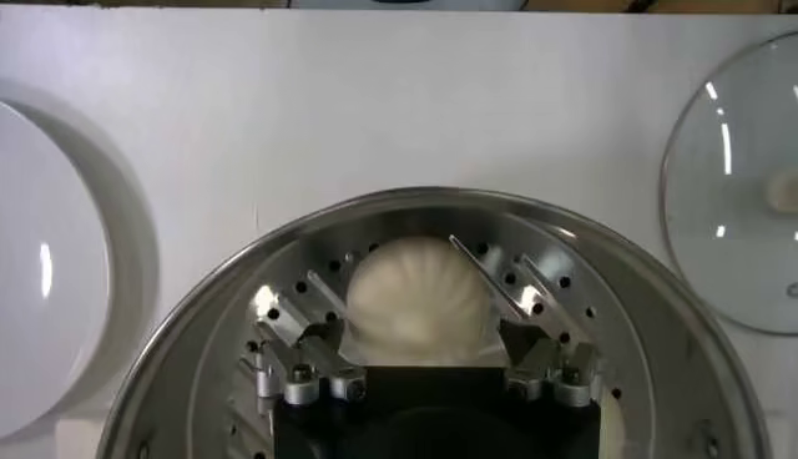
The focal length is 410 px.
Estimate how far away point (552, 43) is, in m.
0.374
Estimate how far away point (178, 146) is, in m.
0.366
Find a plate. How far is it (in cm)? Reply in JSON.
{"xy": [50, 313], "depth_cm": 36.8}
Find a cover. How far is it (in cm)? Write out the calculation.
Location: (736, 200)
Opposite edges: (728, 60), (728, 319)
Span in pixels = 319 - 60 = 259 px
Actual span ≈ 24.8 cm
Distance from the camera = focal length · actual span / span in pixels = 410 · 24.8 / 259 = 39.3 cm
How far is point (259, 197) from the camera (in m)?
0.374
